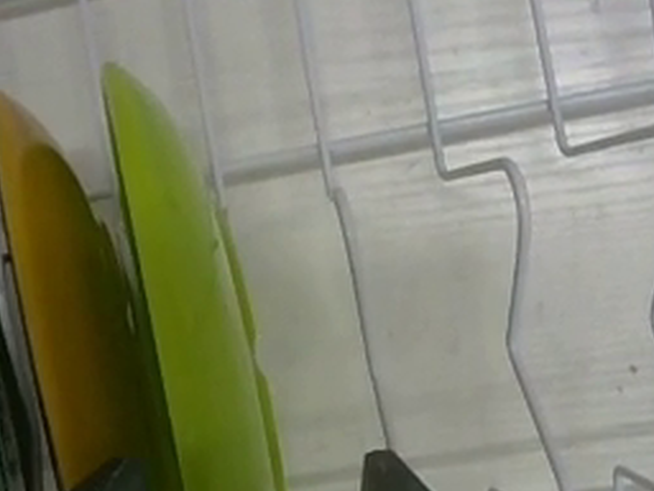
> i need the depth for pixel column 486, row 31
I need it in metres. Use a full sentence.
The z-distance from the camera to pixel column 486, row 31 is 0.29 metres.
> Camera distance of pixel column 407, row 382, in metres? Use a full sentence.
From the viewpoint of this photo, pixel column 407, row 382 is 0.30 metres away.
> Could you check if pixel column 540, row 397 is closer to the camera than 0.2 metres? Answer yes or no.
no
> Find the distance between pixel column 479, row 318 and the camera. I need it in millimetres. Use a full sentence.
The camera sees pixel column 479, row 318 at a depth of 294 millimetres.
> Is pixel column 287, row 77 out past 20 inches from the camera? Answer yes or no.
no
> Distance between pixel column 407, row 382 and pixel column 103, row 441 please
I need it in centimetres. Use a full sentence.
A straight line from pixel column 407, row 382 to pixel column 103, row 441 would be 15 centimetres long.
